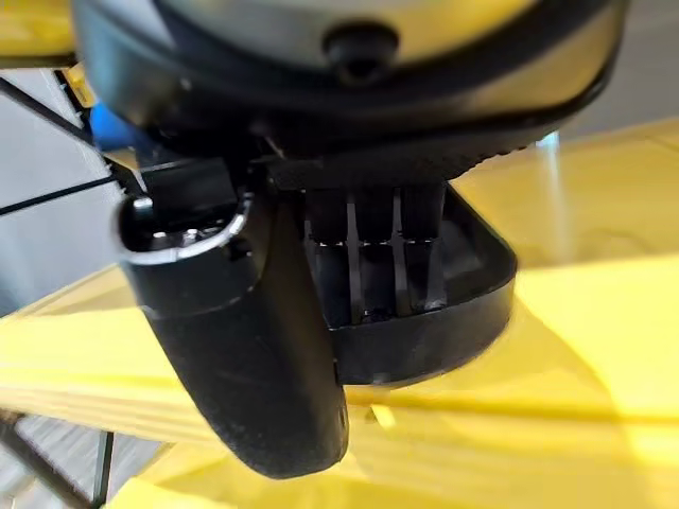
Input: Report the point-to-point distance between point x=266, y=292 and point x=485, y=346. (Unit: mm) Answer in JSON.
Output: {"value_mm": 81}
Input: Report the point-to-point distance between point x=483, y=405 and point x=108, y=36. (Unit: mm) Answer in JSON.
Output: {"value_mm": 135}
Input: Report the point-to-point distance between point x=325, y=129 and point x=672, y=470. (Unit: mm) Answer in JSON.
Output: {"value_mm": 137}
Input: Find which of point x=485, y=346 and point x=325, y=129 lies farther from the camera. Answer in JSON.
Output: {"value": "point x=485, y=346"}
Input: depth from camera for point x=483, y=405
(Unit: mm) Answer in JSON.
Output: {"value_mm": 113}
Input: Which of these is closer to the viewer: point x=266, y=292 or point x=672, y=470? Answer in JSON.
Output: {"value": "point x=266, y=292"}
Input: Judge whether point x=108, y=36 lies more than 20 millimetres away from the camera. Answer in JSON.
Output: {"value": true}
Input: camera to point x=488, y=239 distance pls
(Unit: mm) Answer in JSON.
Output: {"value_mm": 127}
